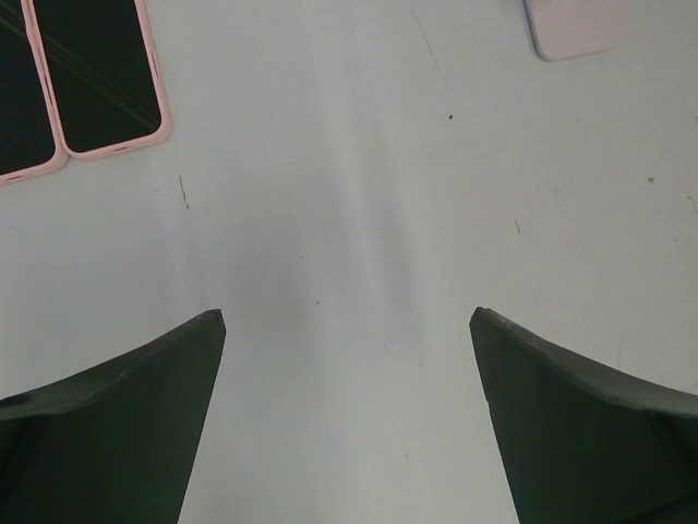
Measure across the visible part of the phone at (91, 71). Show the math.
True size ≈ 7.5 cm
Edge pixels: (48, 82), (154, 57)
Size in pixels = sqrt((154 - 48)^2 + (82 - 57)^2) = 109 px
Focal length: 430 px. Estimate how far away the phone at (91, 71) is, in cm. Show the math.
Depth = focal length * true size / size in pixels = 430 * 7.5 / 109 = 29.6 cm
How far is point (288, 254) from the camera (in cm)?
29.9
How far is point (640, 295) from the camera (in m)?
0.30
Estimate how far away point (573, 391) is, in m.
0.08
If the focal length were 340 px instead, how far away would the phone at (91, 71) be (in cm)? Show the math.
Depth = focal length * true size / size in pixels = 340 * 7.5 / 109 = 23.4 cm
